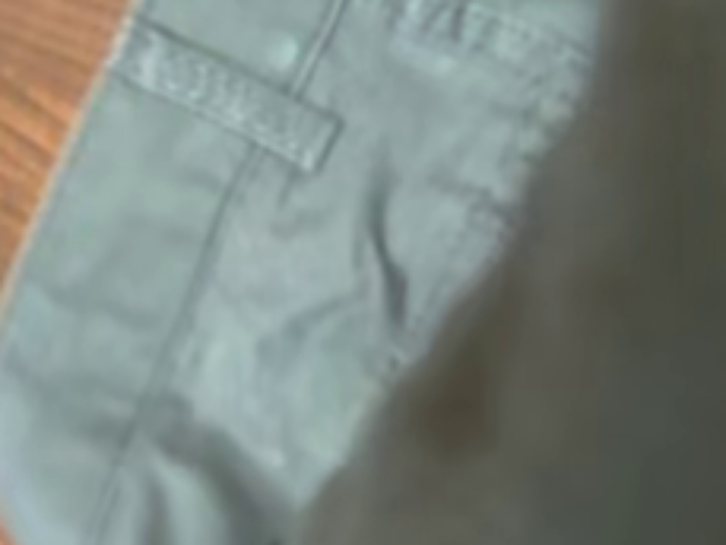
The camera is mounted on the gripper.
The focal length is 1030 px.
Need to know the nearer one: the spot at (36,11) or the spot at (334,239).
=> the spot at (334,239)
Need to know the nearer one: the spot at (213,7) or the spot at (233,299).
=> the spot at (233,299)
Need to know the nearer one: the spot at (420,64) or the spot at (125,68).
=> the spot at (420,64)
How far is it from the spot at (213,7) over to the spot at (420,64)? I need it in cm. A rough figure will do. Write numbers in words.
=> six centimetres
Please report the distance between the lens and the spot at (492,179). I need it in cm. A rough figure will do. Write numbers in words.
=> twenty centimetres
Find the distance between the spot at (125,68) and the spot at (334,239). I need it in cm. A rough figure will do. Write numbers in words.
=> nine centimetres
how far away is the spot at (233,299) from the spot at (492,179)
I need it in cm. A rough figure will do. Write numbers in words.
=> six centimetres
